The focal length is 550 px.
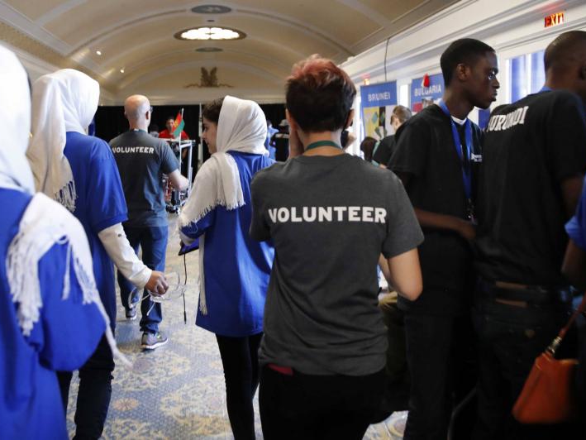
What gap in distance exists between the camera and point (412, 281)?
1.38 meters

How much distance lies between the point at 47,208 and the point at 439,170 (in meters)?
1.24

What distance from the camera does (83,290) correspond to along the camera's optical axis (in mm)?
1092

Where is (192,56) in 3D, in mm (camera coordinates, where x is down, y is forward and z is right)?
(-5187, 17678, -3201)

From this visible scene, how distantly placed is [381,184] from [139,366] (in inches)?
108

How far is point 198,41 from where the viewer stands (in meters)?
15.5

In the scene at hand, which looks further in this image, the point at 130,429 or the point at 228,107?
the point at 130,429

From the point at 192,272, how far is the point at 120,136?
8.70ft

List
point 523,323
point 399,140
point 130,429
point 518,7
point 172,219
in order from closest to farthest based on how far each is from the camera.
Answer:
point 523,323
point 399,140
point 130,429
point 518,7
point 172,219

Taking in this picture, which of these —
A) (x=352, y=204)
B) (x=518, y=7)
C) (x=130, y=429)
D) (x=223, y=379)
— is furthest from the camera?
(x=518, y=7)

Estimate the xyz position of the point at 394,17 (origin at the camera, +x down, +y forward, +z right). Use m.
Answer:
(-3.17, 8.65, 1.59)

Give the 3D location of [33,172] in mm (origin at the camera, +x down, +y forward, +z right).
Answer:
(-166, 1950, -904)

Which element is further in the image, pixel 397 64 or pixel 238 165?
pixel 397 64

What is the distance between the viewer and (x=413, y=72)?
730cm

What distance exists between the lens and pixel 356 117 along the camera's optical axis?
10.6 metres

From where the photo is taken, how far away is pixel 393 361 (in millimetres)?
2256

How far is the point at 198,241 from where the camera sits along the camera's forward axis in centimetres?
229

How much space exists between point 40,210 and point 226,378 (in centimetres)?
135

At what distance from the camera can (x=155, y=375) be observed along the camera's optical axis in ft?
11.3

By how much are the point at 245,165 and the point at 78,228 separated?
3.78ft

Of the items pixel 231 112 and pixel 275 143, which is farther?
pixel 275 143

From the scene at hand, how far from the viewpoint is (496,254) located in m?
1.60

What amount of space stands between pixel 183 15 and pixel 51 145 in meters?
11.2
